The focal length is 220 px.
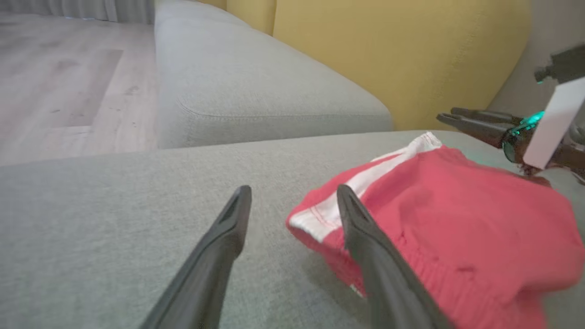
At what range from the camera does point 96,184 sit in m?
0.16

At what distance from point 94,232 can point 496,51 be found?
805 millimetres

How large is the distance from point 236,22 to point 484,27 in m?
1.27

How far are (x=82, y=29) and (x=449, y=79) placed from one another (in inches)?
112.24

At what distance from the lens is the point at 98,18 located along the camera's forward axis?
2299 millimetres

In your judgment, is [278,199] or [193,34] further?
[193,34]

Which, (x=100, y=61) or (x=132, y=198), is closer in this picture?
(x=132, y=198)

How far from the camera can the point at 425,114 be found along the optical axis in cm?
59.9

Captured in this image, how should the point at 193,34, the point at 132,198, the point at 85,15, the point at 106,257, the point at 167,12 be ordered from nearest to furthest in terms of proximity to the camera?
the point at 106,257, the point at 132,198, the point at 193,34, the point at 167,12, the point at 85,15

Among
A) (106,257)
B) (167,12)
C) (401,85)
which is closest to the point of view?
(106,257)

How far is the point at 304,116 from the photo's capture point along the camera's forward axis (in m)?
0.46

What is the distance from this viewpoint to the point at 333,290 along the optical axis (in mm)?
128

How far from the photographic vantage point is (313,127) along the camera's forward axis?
0.47 meters

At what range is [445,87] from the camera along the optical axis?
21.76 inches

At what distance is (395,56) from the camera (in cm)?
63.0

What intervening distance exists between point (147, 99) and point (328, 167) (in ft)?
3.89

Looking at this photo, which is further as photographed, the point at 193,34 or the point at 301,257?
the point at 193,34

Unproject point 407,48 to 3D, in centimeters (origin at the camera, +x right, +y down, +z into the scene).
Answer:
(31.3, -34.1, 59.6)

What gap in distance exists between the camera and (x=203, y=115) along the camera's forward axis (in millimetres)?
386

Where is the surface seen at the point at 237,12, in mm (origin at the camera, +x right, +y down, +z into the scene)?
(-444, -1311, 1772)

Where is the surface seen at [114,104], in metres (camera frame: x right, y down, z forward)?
(-0.803, -0.317, 0.987)

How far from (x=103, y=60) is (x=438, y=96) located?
6.098 feet

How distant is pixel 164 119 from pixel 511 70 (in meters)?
0.91
